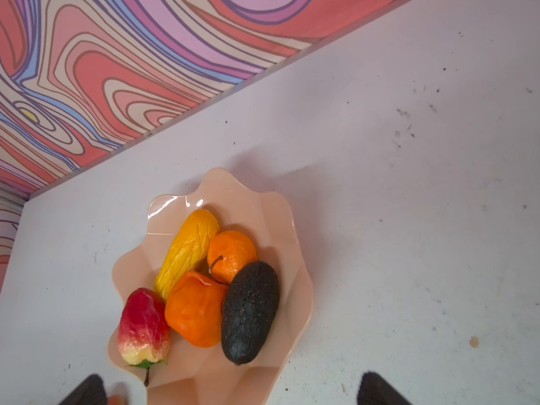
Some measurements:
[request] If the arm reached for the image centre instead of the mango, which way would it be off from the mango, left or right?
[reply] right
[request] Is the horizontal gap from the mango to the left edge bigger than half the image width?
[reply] no
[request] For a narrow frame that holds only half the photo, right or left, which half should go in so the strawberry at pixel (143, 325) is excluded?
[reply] right
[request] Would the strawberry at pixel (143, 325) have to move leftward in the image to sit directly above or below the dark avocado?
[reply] no
